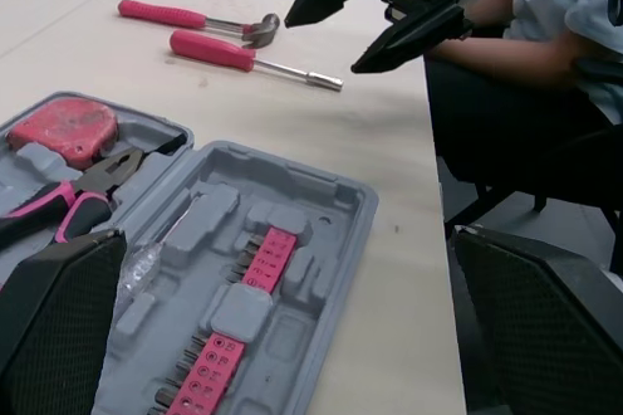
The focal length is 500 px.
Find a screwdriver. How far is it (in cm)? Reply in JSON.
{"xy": [187, 44], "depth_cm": 47.3}
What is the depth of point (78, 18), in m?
0.532
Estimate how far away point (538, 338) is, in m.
0.073
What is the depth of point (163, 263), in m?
0.258
